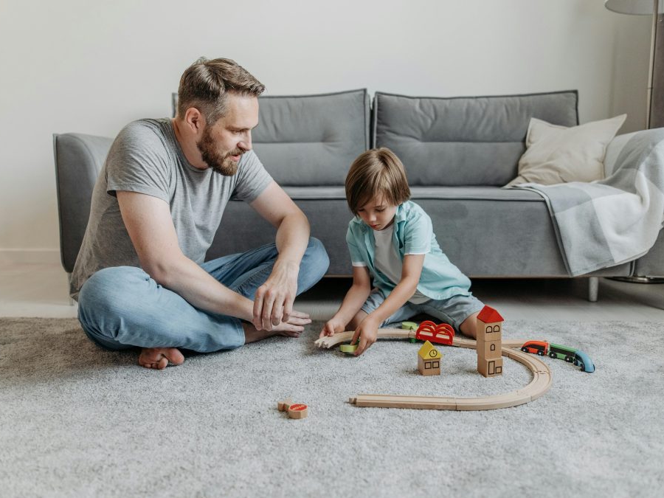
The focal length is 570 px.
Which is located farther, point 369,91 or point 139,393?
point 369,91

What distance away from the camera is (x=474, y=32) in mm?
2790

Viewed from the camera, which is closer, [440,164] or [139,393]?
[139,393]

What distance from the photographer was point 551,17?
2.74 metres

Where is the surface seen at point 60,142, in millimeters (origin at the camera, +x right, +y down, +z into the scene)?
(-939, -368, 2017)

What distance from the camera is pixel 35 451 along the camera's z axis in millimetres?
947

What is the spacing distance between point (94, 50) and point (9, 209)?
37.2 inches

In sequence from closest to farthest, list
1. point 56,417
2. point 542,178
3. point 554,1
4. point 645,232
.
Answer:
point 56,417, point 645,232, point 542,178, point 554,1

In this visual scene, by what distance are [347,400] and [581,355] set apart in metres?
0.56

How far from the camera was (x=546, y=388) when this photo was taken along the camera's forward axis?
44.9 inches

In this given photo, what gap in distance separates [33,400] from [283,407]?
0.51m

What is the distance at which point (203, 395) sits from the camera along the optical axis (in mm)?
1174

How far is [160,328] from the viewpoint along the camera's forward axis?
1271 millimetres

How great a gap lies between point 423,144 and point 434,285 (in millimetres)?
1092

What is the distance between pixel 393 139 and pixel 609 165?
0.91 m

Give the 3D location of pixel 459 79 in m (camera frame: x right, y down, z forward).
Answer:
(0.64, -0.85, 2.84)

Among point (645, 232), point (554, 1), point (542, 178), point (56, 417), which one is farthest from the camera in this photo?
point (554, 1)

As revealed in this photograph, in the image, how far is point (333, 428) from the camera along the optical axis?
3.30ft

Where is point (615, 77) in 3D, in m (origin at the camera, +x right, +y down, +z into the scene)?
(1.39, -0.84, 2.77)

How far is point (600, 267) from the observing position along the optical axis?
185 centimetres

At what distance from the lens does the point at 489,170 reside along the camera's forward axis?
2514 mm

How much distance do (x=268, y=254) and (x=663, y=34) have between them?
2.16 metres

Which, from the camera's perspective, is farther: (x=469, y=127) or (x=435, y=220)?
(x=469, y=127)
